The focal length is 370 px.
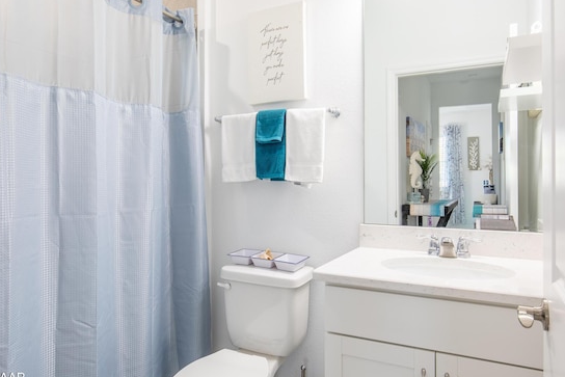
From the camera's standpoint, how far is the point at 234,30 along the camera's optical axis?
201cm

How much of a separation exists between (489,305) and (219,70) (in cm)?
166

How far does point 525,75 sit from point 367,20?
702 millimetres

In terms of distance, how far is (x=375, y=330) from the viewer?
1.20 metres

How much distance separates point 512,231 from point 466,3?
3.10ft

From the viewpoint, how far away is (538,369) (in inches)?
40.5

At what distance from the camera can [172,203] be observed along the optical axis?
1.88 m

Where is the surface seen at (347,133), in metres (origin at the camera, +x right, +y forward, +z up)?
(0.31, 1.77, 0.26)

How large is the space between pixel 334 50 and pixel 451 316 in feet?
4.10

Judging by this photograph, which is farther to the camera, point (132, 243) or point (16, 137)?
point (132, 243)

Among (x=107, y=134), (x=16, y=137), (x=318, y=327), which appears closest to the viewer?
(x=16, y=137)

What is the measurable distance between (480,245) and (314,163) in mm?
757

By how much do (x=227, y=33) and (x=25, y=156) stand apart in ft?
4.05

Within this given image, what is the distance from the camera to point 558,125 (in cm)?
64

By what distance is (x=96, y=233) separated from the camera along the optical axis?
1.37m

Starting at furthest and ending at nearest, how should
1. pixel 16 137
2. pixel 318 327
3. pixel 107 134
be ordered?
pixel 318 327 > pixel 107 134 > pixel 16 137

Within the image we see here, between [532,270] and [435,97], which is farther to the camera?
[435,97]

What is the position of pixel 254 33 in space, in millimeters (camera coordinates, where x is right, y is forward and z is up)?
(-142, 1897, 796)

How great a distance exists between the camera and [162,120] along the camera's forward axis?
1.77 m

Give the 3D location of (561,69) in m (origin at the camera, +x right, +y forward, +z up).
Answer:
(0.45, 0.61, 0.19)

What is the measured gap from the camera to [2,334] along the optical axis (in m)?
1.11

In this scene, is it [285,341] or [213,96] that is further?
[213,96]

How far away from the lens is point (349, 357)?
124 centimetres
